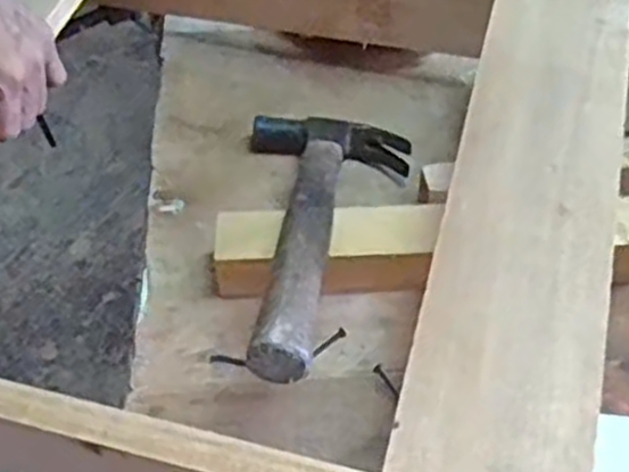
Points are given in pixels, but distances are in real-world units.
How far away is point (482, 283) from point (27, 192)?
1.49m

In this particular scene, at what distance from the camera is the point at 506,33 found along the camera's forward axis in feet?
1.98

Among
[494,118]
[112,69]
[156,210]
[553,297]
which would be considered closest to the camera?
[553,297]

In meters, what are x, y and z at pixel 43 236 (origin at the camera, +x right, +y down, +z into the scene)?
(-0.547, 0.000, 1.704)

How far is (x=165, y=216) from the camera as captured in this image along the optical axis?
67.5 cm

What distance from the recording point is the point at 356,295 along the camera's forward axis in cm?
62.2

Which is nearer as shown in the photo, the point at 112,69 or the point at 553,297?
the point at 553,297

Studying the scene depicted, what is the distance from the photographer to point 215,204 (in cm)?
68.3

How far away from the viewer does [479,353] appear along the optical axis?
0.46 metres

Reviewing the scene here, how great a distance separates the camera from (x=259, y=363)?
1.443ft

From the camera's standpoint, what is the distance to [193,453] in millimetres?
433

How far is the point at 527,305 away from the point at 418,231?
13.3cm

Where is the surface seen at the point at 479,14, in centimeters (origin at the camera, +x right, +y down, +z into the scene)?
(13.7, -18.4, 69.2)

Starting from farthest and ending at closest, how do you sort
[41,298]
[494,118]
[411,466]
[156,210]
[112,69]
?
[112,69], [41,298], [156,210], [494,118], [411,466]

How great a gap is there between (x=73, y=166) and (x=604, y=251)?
1.51 meters

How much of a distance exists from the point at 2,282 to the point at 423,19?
116.9cm

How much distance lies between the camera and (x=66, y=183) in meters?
1.79

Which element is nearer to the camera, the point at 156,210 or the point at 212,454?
the point at 212,454

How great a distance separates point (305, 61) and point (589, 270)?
0.41 meters

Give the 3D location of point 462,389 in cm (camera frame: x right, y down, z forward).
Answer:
(7.8, 8.1, 44.4)

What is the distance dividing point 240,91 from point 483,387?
417 mm

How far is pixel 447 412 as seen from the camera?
0.44m
